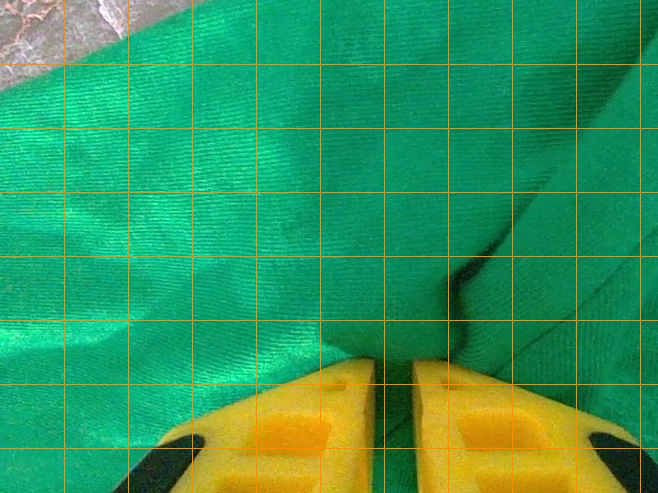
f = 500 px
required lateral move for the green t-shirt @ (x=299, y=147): left
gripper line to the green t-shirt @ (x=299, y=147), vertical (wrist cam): 41 millimeters up
